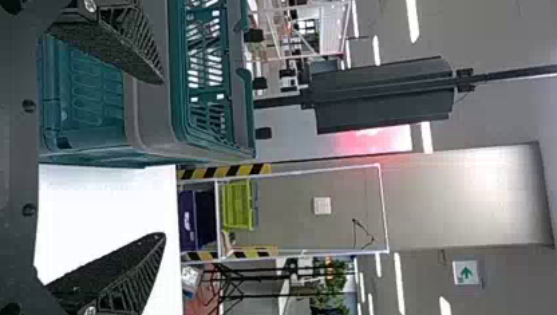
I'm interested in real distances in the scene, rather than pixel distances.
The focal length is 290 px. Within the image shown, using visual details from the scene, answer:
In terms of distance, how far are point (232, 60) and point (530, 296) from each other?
2700 mm

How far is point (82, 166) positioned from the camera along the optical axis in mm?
484

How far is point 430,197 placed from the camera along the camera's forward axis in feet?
6.849

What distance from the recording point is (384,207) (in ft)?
6.982

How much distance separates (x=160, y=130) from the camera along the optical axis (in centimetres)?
28.3

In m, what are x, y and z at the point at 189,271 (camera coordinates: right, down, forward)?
(-0.694, 0.888, 2.268)

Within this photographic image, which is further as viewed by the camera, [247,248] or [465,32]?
[465,32]

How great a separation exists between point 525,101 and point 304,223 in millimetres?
1878

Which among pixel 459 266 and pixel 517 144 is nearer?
pixel 517 144

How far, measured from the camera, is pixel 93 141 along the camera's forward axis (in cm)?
30.5

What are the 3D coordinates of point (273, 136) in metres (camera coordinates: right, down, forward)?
(-0.037, -0.172, 2.346)

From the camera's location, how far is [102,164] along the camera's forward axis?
0.512 meters

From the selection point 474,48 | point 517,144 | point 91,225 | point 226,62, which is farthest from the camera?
point 474,48

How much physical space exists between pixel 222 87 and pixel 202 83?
57 millimetres

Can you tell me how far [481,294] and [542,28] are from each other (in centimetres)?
217.5

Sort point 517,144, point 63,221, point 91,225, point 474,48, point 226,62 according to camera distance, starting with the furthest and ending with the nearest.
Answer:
point 474,48 > point 517,144 > point 226,62 > point 91,225 > point 63,221

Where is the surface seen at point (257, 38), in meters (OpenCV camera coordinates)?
(-0.130, -0.750, 1.825)

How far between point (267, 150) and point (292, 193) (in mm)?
398

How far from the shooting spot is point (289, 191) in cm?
223.8

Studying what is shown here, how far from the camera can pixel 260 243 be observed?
7.400 feet

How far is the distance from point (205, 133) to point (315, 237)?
1.986m

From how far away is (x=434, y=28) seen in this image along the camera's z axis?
11.404 ft

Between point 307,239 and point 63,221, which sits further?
point 307,239
